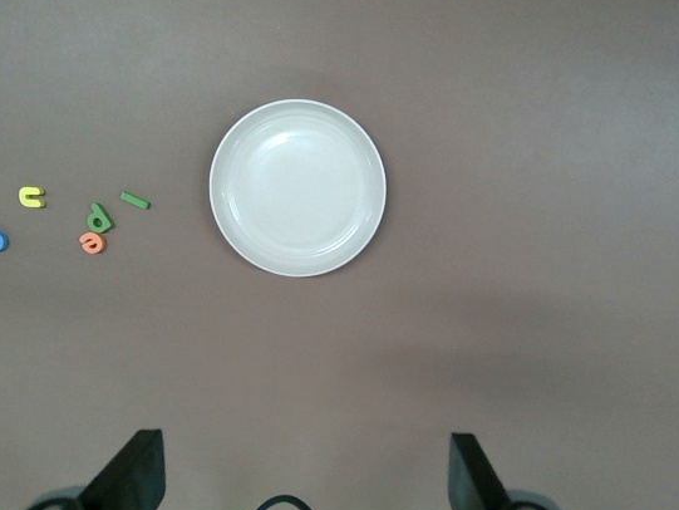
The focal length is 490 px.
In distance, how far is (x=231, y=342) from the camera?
0.612 metres

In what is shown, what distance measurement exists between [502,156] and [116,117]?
0.448 meters

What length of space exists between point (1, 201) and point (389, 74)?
1.567 feet

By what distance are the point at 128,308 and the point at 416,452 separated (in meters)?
0.418

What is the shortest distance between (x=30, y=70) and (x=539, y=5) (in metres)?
0.570

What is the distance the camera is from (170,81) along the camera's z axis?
1.802 ft

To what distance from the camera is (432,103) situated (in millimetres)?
557

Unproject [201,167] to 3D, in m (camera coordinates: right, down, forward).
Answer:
(-0.161, -0.101, 0.569)

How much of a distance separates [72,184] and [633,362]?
0.733m

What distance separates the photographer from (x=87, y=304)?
1.971ft

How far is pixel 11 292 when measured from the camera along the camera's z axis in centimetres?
59.7

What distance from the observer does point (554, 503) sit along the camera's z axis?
66.3 cm

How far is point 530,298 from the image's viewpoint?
0.604m

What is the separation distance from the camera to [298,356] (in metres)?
0.616

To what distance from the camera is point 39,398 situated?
0.626 metres

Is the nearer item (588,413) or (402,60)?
(402,60)

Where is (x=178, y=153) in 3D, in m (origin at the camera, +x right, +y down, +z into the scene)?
(-0.186, -0.117, 0.566)

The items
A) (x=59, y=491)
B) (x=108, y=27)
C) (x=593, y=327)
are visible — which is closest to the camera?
(x=108, y=27)

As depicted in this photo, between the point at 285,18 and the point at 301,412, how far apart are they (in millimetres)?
476

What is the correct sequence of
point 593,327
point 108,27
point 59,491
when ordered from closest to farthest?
point 108,27 → point 593,327 → point 59,491

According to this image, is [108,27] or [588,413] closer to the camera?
[108,27]

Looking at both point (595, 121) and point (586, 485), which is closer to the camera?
point (595, 121)

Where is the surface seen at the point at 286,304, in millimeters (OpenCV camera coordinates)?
(-65, 62, 603)
